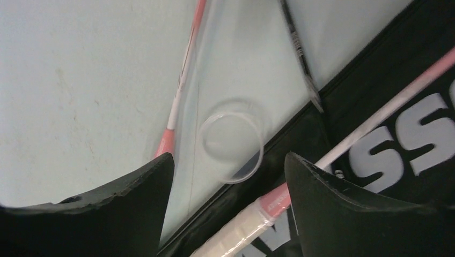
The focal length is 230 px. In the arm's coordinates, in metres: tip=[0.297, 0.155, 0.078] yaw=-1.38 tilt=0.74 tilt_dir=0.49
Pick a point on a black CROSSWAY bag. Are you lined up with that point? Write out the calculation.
Black CROSSWAY bag: pixel (413, 48)
Going straight down, the gripper lands at: (249, 134)
Error right in the image ≈ 0.124 m
Error up in the image ≈ 0.072 m
Image right, in the arm's axes = (cos(yaw), sin(yaw)) = (cos(-1.38), sin(-1.38)) = (0.190, -0.982)
Image up, in the arm's axes = (-sin(yaw), cos(yaw)) = (0.982, 0.190)
Move = error right × image right + error up × image up = 0.124 × (0.190, -0.982) + 0.072 × (0.982, 0.190) = (0.094, -0.108) m
Goal = tip + move = (0.297, 0.155) + (0.094, -0.108) = (0.391, 0.047) m
Distance to move = √(0.094² + (-0.108)²) = 0.143 m
Lined up (within 0.02 m)? 0.143 ≥ 0.02, so no
